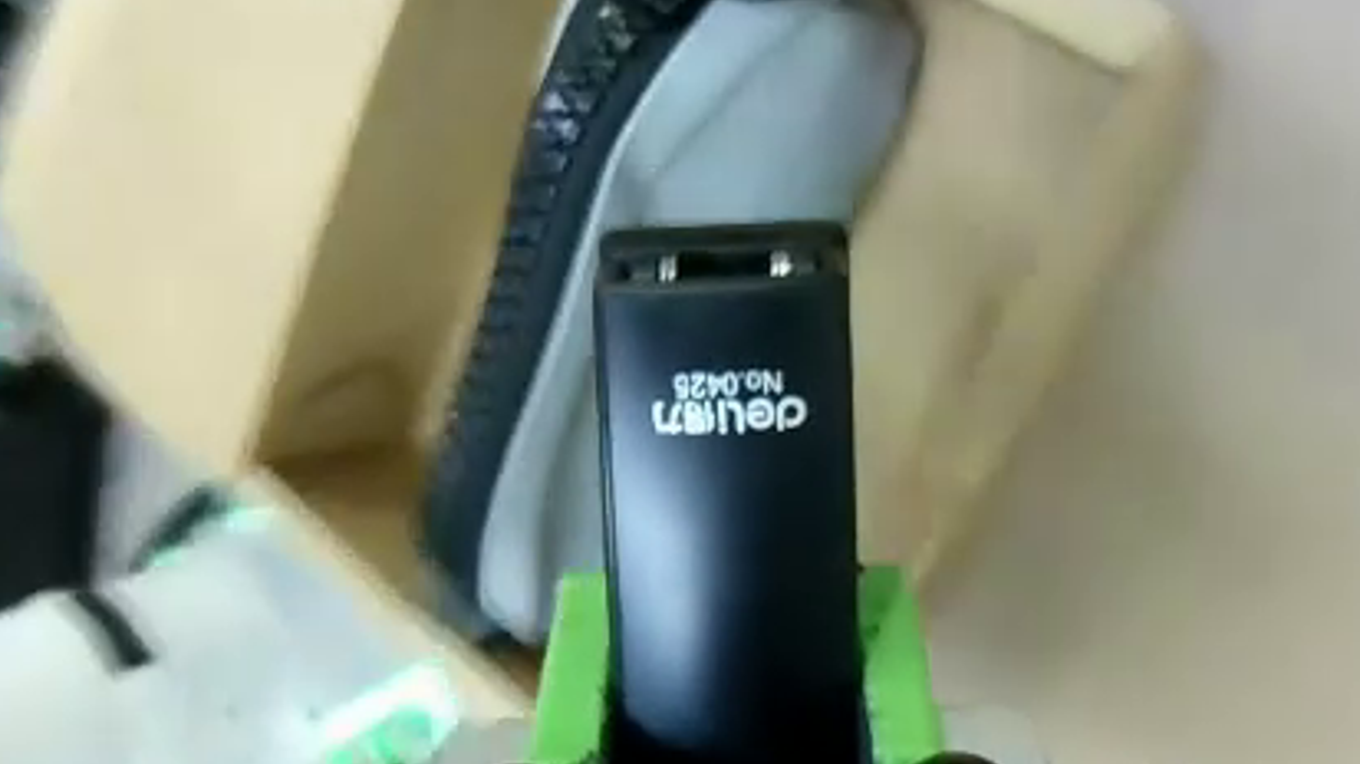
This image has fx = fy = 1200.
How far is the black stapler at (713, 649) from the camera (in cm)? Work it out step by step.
Real size ≈ 2.6 cm
Opposite edges: (611, 652), (858, 647)
Size in the image = sqrt((858 - 611)^2 + (652 - 647)^2) = 247 px
Depth = focal length * real size / size in the image = 1200 * 2.6 / 247 = 12.6 cm
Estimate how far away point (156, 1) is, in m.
0.369
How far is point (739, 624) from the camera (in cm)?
12.2
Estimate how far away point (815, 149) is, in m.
0.283
